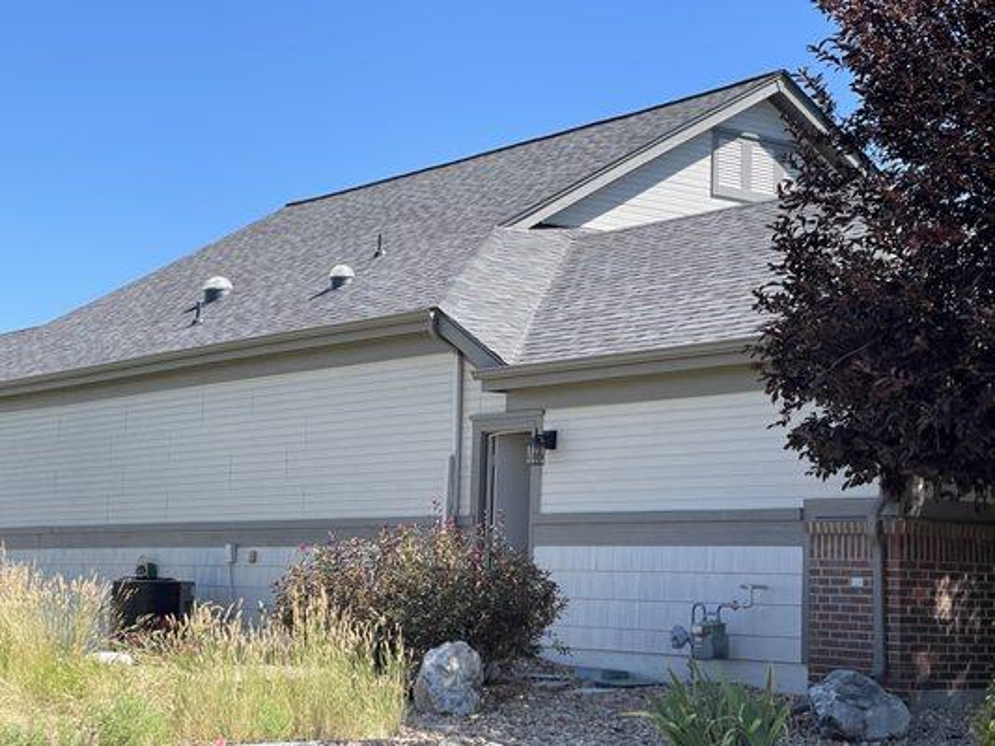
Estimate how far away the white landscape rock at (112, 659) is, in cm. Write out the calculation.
Opposite edges: (91, 656), (133, 659)
True size: about 34.0 cm
Size in the image = sqrt((133 - 91)^2 + (659 - 656)^2) = 42 px
Focal length: about 1450 px
Depth = focal length * true size / size in the image = 1450 * 34.0 / 42 = 1173.8 cm
